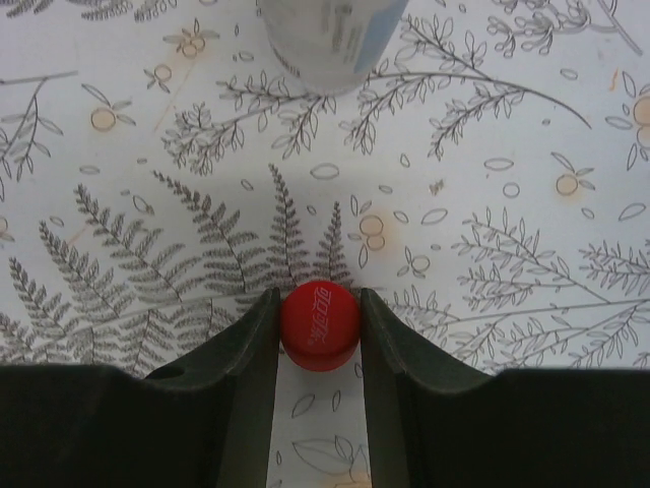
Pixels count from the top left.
Question: Which is nearer in depth, the translucent printed bottle at (330, 41) or the point at (129, 32)?
(A) the translucent printed bottle at (330, 41) (B) the point at (129, 32)
Answer: A

Question: The point at (390, 185) — depth?
(A) 151 millimetres (B) 385 millimetres (C) 241 millimetres
Answer: A

Question: Camera distance of the point at (11, 177)?
(A) 86 millimetres (B) 144 millimetres
Answer: B

Question: Measure the point at (129, 32) to the translucent printed bottle at (330, 41), straight line.
(A) 40 millimetres (B) 88 millimetres
Answer: B

Question: Please compute the straight-line distance between the point at (352, 187) and the point at (24, 363).
(A) 100 millimetres (B) 70 millimetres (C) 143 millimetres
Answer: C

Question: How far does the point at (352, 187) lie from the point of view of this shot?
(A) 328 millimetres (B) 150 millimetres
Answer: B

Question: distance from the point at (506, 265) to the point at (390, 185)?
(A) 56 millimetres (B) 18 millimetres (C) 32 millimetres
Answer: A

